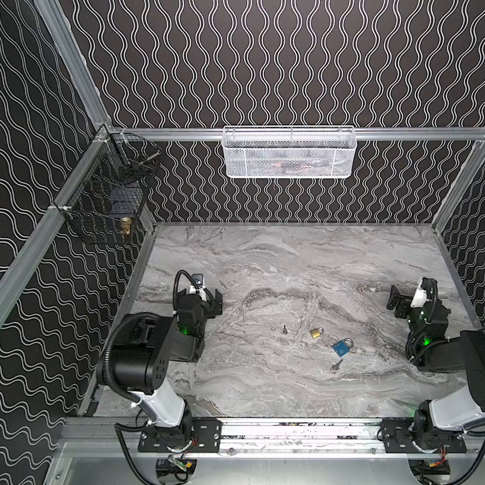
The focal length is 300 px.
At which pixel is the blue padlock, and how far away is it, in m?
(343, 347), 0.899 m
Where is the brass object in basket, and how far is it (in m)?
(125, 221), 0.826 m
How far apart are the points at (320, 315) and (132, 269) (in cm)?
72.1
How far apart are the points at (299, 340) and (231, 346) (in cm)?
20.6
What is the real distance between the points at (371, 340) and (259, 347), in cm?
34.4
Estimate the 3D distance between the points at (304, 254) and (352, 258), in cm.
18.0
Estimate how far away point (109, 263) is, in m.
0.973
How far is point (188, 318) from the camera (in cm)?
74.0
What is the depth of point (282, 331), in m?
0.934
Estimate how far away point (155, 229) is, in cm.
123.5
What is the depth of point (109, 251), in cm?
96.6
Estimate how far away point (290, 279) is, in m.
1.058
